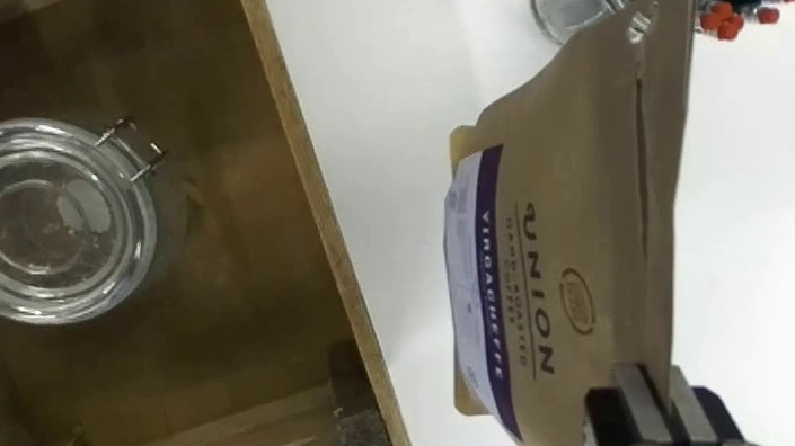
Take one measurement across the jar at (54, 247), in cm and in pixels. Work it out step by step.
Physical span: about 9.4 cm
Opposite edges: (54, 121), (54, 324)
Apparent span = 324 - 121 = 203 px
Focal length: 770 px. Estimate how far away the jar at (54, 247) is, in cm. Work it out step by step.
Depth = focal length * physical span / apparent span = 770 * 9.4 / 203 = 35.7 cm
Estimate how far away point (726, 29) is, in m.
0.331
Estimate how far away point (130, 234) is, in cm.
36.8
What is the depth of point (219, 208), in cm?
47.0
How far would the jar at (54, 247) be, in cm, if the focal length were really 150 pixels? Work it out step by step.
Depth = focal length * physical span / apparent span = 150 * 9.4 / 203 = 6.9 cm
